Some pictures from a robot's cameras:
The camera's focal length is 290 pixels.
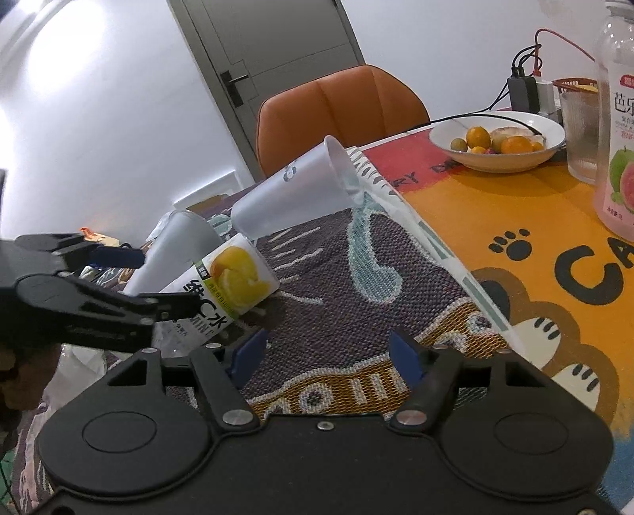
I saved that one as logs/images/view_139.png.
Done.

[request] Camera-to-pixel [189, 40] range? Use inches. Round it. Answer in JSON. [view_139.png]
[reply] {"value_in": 45}
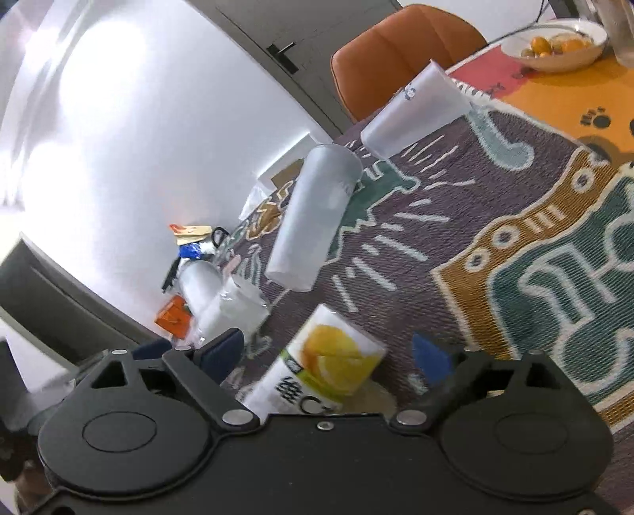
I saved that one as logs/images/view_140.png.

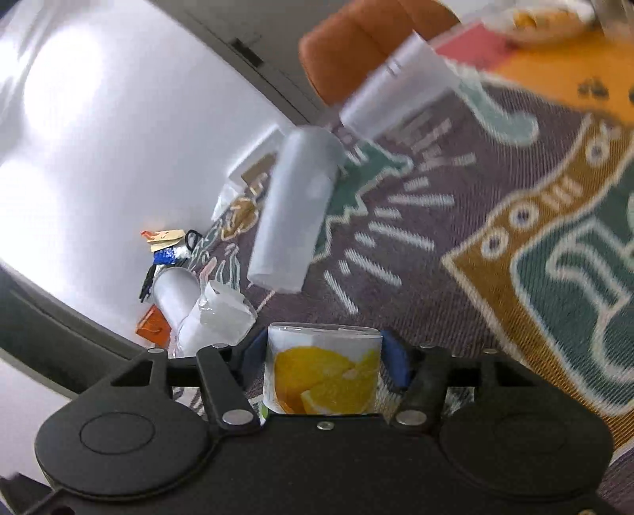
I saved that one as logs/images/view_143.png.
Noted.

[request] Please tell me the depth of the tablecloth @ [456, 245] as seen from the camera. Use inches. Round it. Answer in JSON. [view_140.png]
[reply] {"value_in": 9}
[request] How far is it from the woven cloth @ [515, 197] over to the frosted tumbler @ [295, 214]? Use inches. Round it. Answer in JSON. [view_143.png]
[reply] {"value_in": 8}
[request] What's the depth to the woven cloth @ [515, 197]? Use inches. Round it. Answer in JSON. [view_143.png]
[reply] {"value_in": 7}
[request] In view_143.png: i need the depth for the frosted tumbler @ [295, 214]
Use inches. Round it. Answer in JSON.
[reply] {"value_in": 11}
